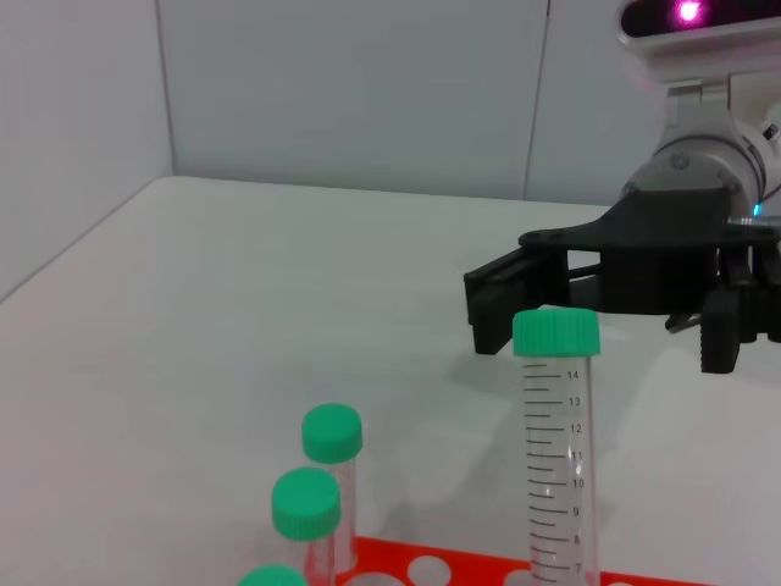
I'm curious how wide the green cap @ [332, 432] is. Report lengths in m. Around 0.020 metres.
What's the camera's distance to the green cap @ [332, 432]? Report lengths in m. Around 0.247 metres.
